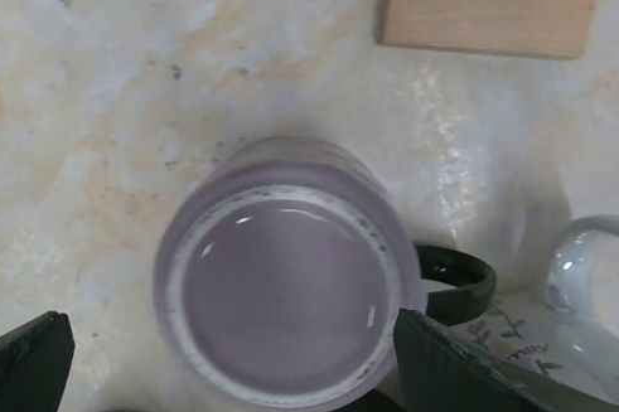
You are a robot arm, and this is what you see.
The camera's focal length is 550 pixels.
The true width of the purple mug at (x=279, y=280) is 0.080 m.
Seen from the camera, the purple mug at (x=279, y=280) lies at a depth of 0.162 m.
